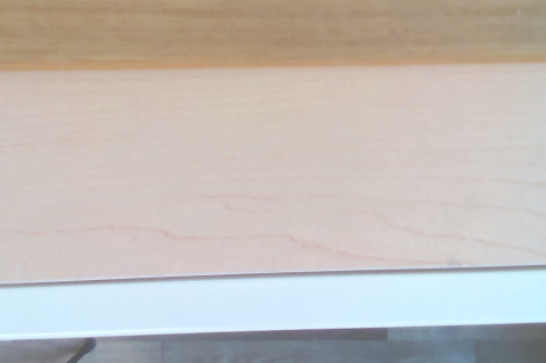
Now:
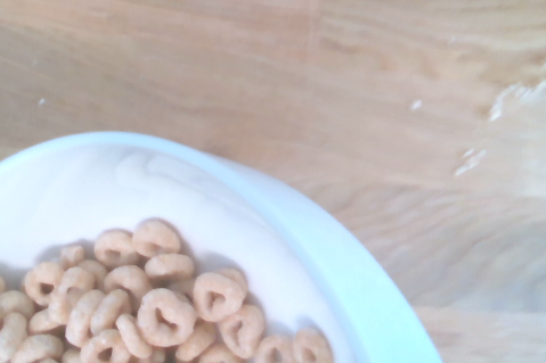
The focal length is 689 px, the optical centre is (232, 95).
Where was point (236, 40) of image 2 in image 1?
out of view
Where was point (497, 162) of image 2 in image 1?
out of view
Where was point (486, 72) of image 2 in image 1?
out of view
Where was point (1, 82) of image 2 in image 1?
out of view
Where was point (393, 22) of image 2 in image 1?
out of view
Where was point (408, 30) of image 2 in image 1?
out of view
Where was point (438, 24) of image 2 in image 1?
out of view
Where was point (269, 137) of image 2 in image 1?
out of view
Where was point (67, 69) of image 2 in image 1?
out of view
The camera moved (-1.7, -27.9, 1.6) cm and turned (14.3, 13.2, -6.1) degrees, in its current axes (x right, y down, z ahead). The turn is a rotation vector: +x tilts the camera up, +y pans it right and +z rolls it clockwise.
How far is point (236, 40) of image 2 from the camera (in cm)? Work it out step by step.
Same point in image 1: out of view, so can't triangulate
Depth by eye ≈ 29.7 cm
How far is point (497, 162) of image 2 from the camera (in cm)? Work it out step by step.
Same point in image 1: out of view, so can't triangulate
Depth by eye ≈ 31.6 cm
